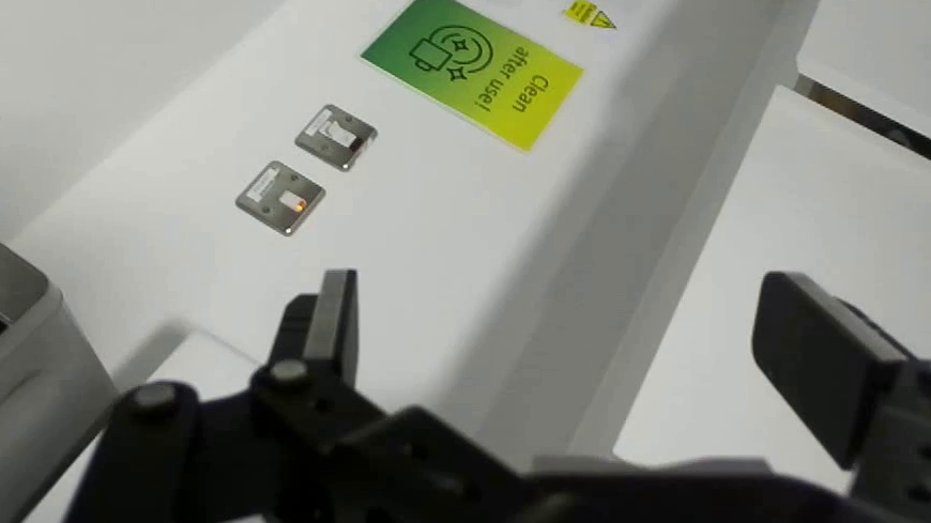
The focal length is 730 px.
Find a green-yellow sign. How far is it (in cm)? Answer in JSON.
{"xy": [446, 49], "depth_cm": 112.8}
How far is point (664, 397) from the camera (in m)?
0.53
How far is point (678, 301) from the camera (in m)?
0.59
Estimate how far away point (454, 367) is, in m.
0.85
